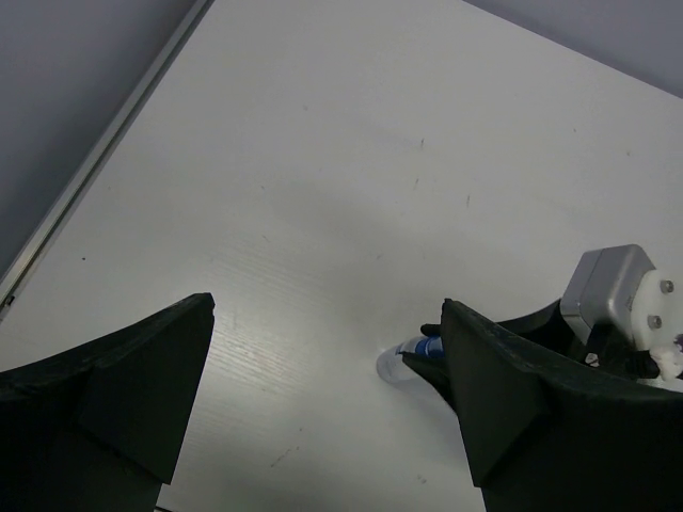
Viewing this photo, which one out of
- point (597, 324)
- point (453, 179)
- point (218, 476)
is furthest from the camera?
point (453, 179)

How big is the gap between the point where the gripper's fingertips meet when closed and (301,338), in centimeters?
25.1

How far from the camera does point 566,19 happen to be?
58.0 cm

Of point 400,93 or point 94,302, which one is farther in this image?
point 400,93

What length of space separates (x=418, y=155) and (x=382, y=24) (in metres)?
0.198

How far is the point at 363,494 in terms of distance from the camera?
360mm

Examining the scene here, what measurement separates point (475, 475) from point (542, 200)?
0.460 m

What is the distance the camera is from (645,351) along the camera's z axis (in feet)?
0.551

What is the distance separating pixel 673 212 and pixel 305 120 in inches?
19.05

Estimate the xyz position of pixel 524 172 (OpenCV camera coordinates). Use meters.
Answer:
(0.223, -0.107, 0.508)

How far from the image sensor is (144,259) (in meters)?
0.387

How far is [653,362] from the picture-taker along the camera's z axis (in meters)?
0.167

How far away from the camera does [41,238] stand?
383 mm

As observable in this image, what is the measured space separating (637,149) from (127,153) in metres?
0.632

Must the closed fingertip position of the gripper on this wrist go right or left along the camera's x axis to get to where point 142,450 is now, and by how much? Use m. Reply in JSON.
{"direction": "left", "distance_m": 0.042}

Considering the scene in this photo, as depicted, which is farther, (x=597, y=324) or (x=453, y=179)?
(x=453, y=179)

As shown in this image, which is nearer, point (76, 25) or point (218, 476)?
point (218, 476)

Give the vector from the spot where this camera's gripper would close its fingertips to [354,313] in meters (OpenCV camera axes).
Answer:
(0.019, 0.035, 0.260)

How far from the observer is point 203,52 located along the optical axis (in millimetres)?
473

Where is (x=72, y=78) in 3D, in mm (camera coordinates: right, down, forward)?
(-257, -173, 395)

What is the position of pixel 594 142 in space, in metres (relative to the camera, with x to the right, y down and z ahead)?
(0.335, -0.155, 0.548)

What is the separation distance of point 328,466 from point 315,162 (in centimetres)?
30.0

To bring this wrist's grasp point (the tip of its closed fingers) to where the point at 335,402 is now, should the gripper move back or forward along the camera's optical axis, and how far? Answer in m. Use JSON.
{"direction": "forward", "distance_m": 0.230}

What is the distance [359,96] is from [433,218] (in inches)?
6.77

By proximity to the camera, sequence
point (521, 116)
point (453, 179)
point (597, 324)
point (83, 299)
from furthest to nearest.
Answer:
1. point (521, 116)
2. point (453, 179)
3. point (83, 299)
4. point (597, 324)

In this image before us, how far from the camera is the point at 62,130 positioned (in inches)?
15.91

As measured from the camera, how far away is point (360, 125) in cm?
48.3
